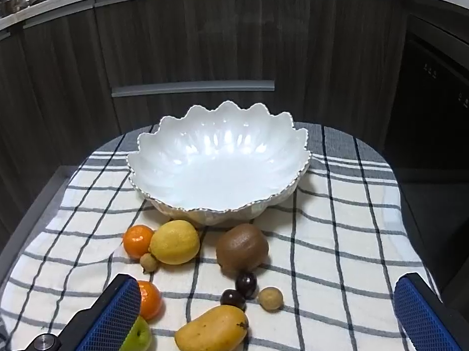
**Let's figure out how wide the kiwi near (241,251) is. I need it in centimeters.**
About 6 centimeters, judging by the image.

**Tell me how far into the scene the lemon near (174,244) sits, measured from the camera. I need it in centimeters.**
35 centimeters, roughly.

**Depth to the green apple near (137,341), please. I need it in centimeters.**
Roughly 26 centimeters.

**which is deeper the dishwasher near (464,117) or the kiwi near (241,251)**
My answer is the dishwasher.

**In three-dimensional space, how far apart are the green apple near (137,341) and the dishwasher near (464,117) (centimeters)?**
My estimate is 68 centimeters.

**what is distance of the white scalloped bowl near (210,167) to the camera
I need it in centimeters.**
It's 52 centimeters away.

